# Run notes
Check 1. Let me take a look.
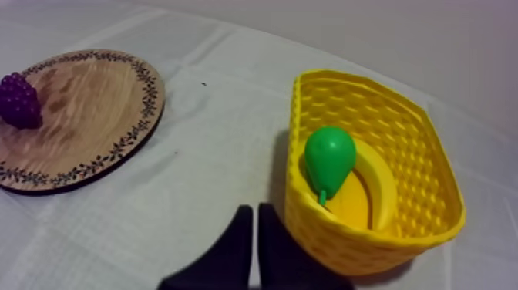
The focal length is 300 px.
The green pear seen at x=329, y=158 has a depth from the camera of 0.31 meters.
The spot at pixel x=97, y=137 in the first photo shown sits 0.33 meters from the camera.
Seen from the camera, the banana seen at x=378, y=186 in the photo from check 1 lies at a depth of 0.34 meters.
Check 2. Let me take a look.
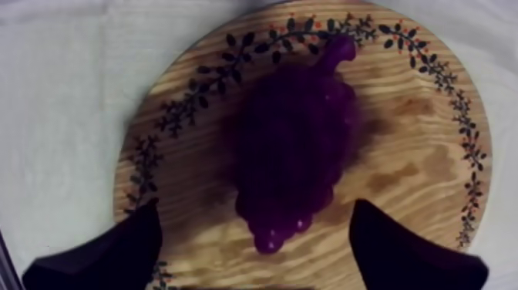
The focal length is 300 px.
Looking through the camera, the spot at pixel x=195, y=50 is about 0.16 meters away.
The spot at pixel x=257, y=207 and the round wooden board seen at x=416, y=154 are 0.13 meters apart.
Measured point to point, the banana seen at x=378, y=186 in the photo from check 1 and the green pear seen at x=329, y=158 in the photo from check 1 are 0.08 meters apart.
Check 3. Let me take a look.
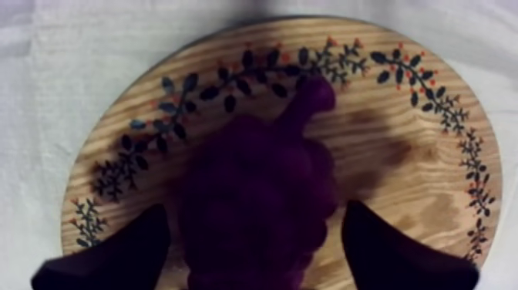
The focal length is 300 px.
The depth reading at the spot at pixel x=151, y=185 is 0.14 meters.
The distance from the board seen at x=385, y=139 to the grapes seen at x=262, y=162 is 0.08 meters.
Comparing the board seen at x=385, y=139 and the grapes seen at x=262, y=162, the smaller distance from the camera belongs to the grapes.
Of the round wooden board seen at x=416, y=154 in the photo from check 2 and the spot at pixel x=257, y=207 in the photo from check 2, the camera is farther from the round wooden board seen at x=416, y=154 in the photo from check 2.
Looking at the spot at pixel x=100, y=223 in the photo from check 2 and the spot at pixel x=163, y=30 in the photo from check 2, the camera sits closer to the spot at pixel x=163, y=30 in the photo from check 2.
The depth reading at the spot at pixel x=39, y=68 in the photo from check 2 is 0.15 meters.
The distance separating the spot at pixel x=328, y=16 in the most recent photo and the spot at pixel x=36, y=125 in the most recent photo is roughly 0.16 meters.
